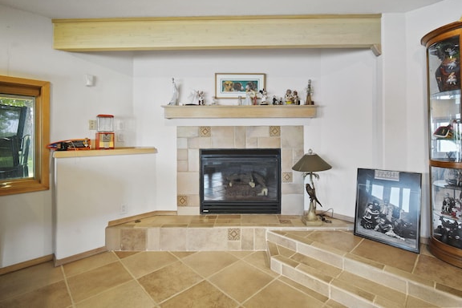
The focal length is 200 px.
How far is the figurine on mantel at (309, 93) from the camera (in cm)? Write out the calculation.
Endpoints: (309, 79), (309, 105)
Physical size: about 31.8 cm
Size in pixels = 105 - 79 = 26 px
Depth = focal length * physical size / size in pixels = 200 * 31.8 / 26 = 244.6 cm
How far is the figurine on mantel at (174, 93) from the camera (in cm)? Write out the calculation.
Endpoints: (174, 78), (170, 105)
Physical size: about 34.3 cm
Size in pixels = sqrt((174 - 170)^2 + (105 - 78)^2) = 27 px
Depth = focal length * physical size / size in pixels = 200 * 34.3 / 27 = 254.1 cm
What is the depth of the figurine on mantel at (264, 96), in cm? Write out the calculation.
Endpoints: (264, 88), (264, 105)
Physical size: about 20.3 cm
Size in pixels = 105 - 88 = 17 px
Depth = focal length * physical size / size in pixels = 200 * 20.3 / 17 = 238.8 cm
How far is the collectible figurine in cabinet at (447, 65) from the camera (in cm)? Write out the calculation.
Endpoints: (446, 43), (448, 91)
Physical size: about 38.7 cm
Size in pixels = sqrt((448 - 446)^2 + (91 - 43)^2) = 48 px
Depth = focal length * physical size / size in pixels = 200 * 38.7 / 48 = 161.3 cm
